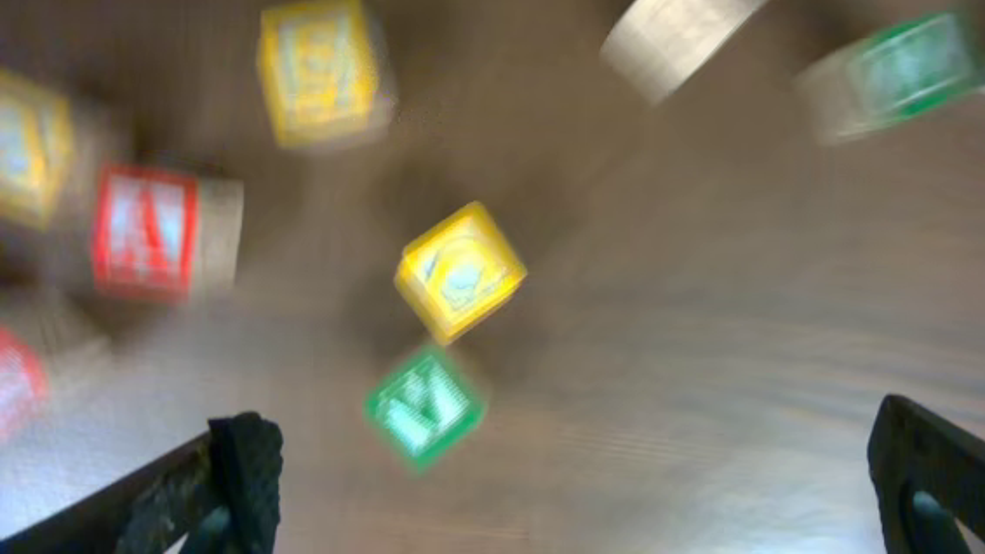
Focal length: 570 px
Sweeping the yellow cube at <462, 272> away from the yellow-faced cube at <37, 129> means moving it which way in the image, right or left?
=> right
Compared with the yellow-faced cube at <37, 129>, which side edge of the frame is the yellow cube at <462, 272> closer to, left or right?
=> right
